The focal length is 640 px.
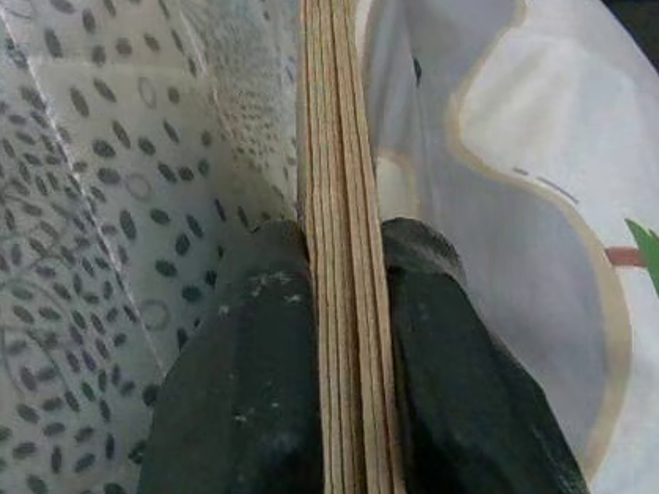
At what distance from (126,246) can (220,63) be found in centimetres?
9.7

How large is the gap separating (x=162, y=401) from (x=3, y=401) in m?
0.05

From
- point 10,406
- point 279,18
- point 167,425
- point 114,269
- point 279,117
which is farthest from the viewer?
point 279,18

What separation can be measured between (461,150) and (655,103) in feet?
0.32

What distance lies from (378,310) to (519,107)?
0.922ft

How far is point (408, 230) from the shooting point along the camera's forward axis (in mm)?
84

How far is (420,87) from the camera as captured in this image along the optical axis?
0.38m

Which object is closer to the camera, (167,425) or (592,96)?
(167,425)

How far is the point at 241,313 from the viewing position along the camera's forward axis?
0.217ft

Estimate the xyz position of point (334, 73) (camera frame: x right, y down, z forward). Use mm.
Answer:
(1, -27, 97)

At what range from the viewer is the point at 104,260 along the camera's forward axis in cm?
13.1

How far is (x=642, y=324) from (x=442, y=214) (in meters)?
0.11

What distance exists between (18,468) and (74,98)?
3.16 inches

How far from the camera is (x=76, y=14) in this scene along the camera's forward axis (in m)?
0.15

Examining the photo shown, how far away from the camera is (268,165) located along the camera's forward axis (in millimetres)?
220

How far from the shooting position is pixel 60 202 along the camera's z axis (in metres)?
0.12

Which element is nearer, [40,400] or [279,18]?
[40,400]

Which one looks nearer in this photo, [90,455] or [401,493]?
[401,493]

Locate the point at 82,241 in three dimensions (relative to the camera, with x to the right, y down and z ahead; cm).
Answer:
(-5.0, -0.1, 12.7)

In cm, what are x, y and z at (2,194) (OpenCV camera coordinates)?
(-6.0, -1.0, 11.4)

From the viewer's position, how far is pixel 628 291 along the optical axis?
0.843 feet

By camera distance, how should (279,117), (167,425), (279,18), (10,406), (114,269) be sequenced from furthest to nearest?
(279,18) > (279,117) > (114,269) > (10,406) > (167,425)

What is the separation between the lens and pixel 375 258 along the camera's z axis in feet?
0.24
